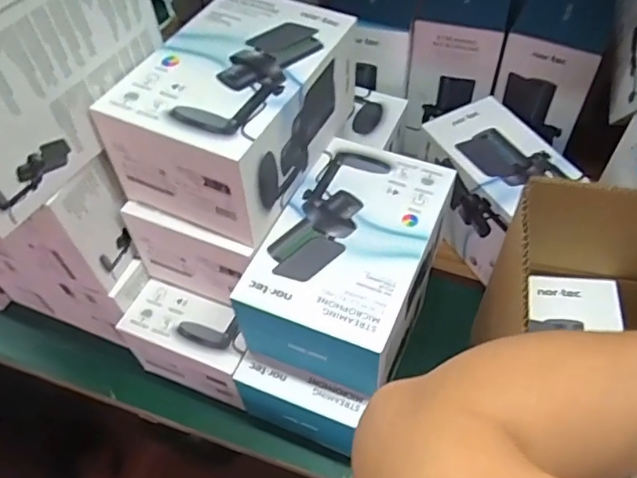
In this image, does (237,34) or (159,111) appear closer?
(159,111)

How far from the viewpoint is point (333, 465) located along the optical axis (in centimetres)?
62.7

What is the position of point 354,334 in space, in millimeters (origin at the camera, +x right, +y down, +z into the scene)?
(32, 84, 476)

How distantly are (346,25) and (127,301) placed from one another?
1.240 feet

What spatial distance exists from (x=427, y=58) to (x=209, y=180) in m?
0.403

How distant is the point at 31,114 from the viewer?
0.447 meters

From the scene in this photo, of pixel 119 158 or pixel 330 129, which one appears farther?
pixel 330 129

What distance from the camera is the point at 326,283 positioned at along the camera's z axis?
50.8 centimetres

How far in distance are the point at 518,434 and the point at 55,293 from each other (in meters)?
0.596

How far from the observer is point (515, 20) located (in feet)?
2.754

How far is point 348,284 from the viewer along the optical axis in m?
0.506

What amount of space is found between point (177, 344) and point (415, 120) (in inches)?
18.59

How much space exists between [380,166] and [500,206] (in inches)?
5.97

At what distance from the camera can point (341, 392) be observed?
560 mm

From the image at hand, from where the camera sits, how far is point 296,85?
0.497 m

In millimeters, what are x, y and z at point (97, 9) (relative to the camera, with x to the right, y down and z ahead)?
(-179, -186, 467)

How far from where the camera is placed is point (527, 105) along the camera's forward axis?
0.742 m

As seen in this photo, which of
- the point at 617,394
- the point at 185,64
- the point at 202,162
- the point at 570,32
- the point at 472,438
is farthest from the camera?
the point at 570,32

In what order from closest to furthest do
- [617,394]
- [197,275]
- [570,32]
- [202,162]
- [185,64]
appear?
[617,394] < [202,162] < [185,64] < [197,275] < [570,32]

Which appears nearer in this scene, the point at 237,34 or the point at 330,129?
the point at 237,34

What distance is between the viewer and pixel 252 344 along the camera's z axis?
583 millimetres

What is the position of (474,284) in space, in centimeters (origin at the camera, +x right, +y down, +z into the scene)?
(21.5, 6.3, 74.9)
